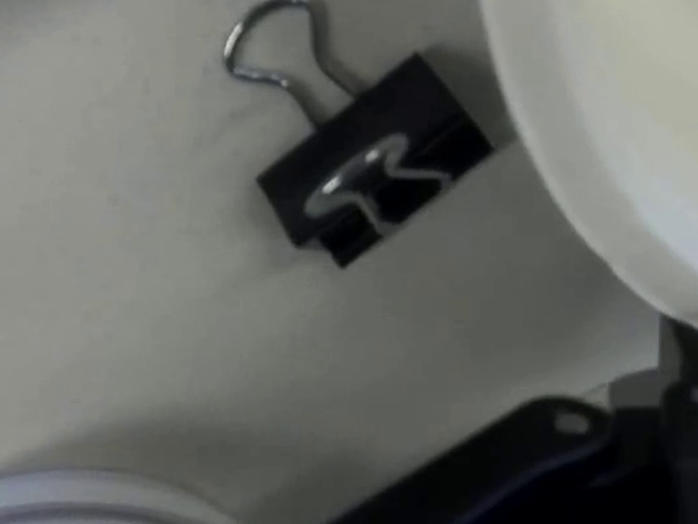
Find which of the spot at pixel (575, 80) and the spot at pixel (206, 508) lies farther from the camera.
the spot at pixel (206, 508)

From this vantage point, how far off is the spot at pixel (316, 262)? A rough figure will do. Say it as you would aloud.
one hundred sixty-seven millimetres

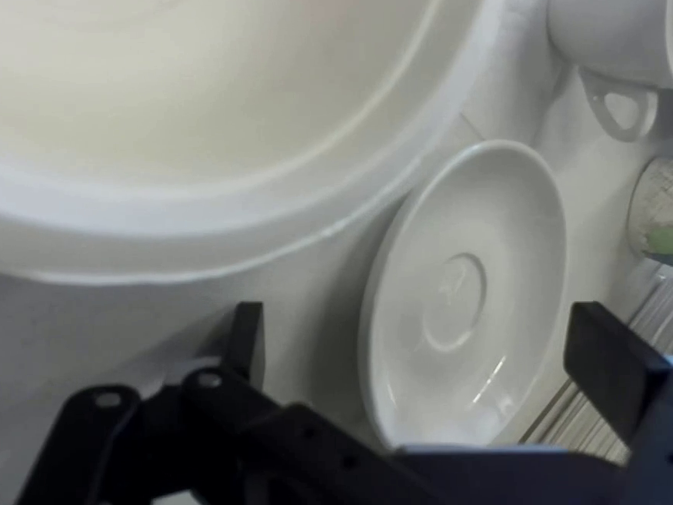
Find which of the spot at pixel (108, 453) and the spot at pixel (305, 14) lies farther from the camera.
the spot at pixel (305, 14)

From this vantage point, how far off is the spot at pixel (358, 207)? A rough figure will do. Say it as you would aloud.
ninety-seven millimetres

